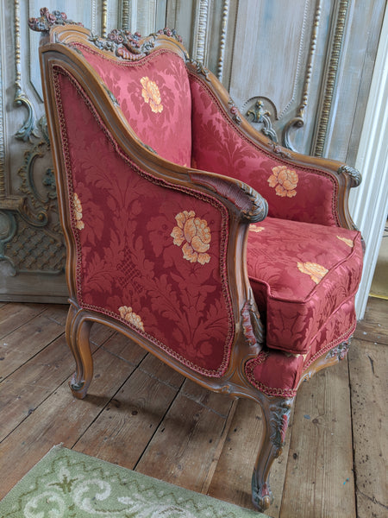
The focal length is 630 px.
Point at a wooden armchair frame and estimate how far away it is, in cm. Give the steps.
Position in the image: (184, 180)
Opposite edges: (57, 14), (271, 501)
Size in pixels = sqrt((271 - 57)**2 + (501 - 14)**2) = 532 px
Real size ~ 121.8 cm
Depth = focal length * real size / size in pixels = 630 * 121.8 / 532 = 144.2 cm
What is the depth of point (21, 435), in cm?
160.0
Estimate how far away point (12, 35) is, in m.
1.966
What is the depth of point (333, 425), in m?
1.744
